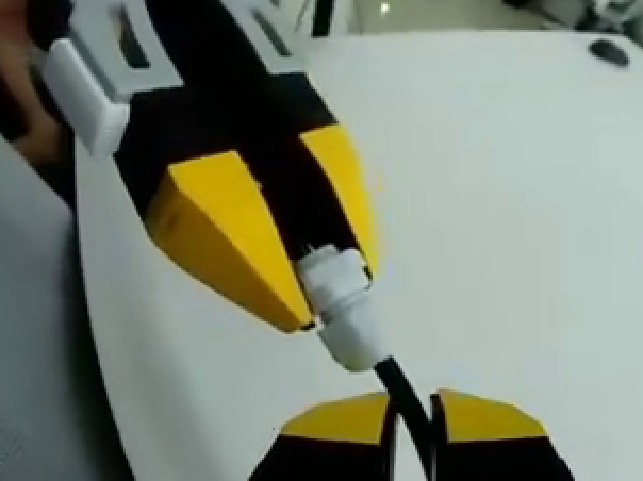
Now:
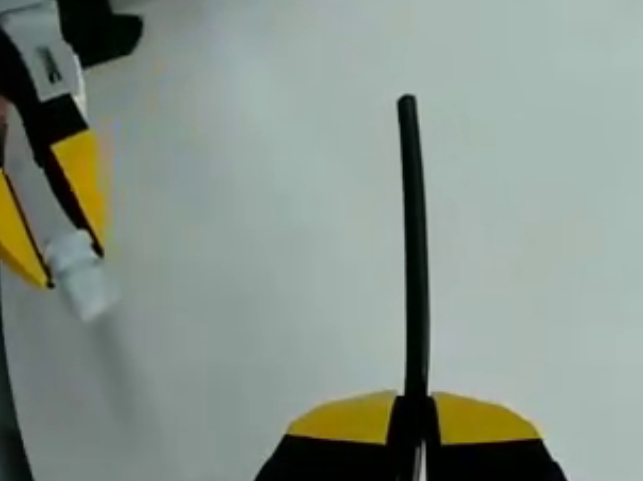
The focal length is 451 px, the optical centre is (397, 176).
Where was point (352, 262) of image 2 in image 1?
[418, 287]
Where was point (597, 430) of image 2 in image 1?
[606, 411]
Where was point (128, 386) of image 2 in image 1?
[238, 382]
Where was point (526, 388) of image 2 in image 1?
[553, 380]
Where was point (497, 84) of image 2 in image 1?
[510, 157]
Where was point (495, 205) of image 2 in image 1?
[517, 249]
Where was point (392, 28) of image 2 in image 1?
[424, 106]
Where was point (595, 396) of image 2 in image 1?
[601, 387]
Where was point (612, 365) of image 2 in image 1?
[611, 365]
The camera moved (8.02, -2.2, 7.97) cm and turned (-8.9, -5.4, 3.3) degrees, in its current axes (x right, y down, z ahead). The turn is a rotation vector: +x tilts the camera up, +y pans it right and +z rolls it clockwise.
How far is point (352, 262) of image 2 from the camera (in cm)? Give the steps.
Match in image 1: (418, 287)
Lens distortion: small
Without the rotation = (418, 287) rotated by (8.9, 5.4, -3.3) degrees = (464, 213)
Disparity in x = 464 − 352 = 112 px
Pixels from centre = 464 − 397 = 67 px
Depth = (focal length × move right − pixels from centre × move ahead) ÷ disparity = (451 × 8.02 − 67 × 7.97) ÷ 112 = (3617.02 − 533.99) ÷ 112 = 3083.03 ÷ 112 = 27.5 cm
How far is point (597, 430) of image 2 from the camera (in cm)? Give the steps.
Match in image 1: (606, 411)
Lens distortion: too large to triangulate
Estimated depth ≈ 21.3 cm
